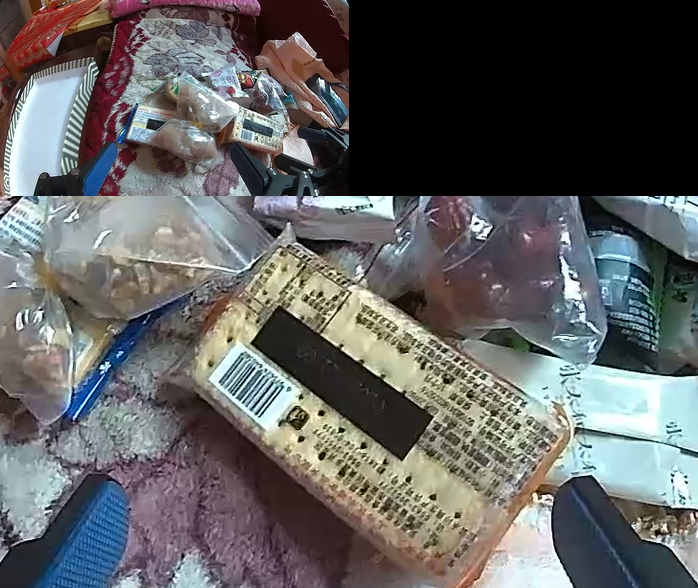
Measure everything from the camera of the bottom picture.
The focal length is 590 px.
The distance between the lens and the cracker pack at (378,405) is 16 centimetres.
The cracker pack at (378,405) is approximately 6 centimetres in width.
